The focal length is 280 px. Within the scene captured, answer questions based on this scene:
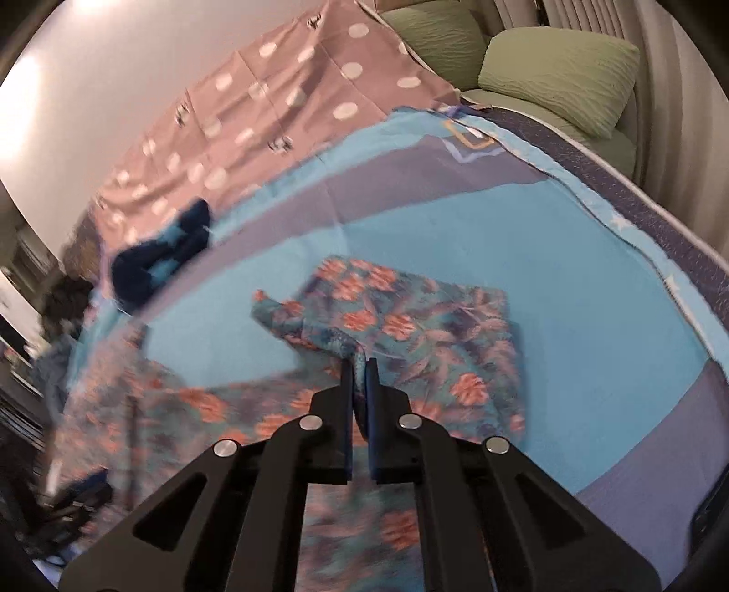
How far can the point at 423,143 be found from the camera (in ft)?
1.116

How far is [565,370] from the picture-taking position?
123 mm

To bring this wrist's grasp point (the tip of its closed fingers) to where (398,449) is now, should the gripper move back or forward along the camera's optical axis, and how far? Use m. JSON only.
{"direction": "back", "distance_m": 0.059}

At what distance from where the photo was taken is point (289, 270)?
0.223 metres

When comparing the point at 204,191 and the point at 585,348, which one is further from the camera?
the point at 204,191

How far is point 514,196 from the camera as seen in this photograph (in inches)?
9.03

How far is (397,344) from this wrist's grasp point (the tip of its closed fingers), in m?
0.028

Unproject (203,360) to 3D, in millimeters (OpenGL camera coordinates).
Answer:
(-122, -50, -189)

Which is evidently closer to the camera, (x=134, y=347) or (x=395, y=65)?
(x=134, y=347)

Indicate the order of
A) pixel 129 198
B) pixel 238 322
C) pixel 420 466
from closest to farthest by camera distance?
pixel 420 466
pixel 238 322
pixel 129 198

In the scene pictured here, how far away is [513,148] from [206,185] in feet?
2.416

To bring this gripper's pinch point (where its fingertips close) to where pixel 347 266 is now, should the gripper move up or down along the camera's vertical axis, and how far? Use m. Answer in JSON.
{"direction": "up", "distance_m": 0.058}

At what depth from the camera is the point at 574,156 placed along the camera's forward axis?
29.3cm

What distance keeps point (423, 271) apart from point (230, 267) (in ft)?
0.622

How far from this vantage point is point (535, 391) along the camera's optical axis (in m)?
0.121

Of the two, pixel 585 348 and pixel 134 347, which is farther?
pixel 134 347

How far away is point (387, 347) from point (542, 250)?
5.74 inches

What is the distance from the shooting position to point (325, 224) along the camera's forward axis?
258mm

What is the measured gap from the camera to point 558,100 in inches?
15.41

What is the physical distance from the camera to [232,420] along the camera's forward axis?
142mm

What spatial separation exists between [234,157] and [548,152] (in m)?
0.761

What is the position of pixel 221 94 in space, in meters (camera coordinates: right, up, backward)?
(-0.498, 0.719, -0.713)

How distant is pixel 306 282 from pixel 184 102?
1.103 m

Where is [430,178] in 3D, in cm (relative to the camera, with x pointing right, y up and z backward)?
(7.5, 12.6, -27.4)

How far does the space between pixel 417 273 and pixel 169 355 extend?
224mm

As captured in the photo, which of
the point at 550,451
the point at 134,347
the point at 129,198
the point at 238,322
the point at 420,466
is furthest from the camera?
the point at 129,198

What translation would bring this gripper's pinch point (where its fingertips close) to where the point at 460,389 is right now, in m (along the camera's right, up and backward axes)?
(0.045, -0.006, 0.012)
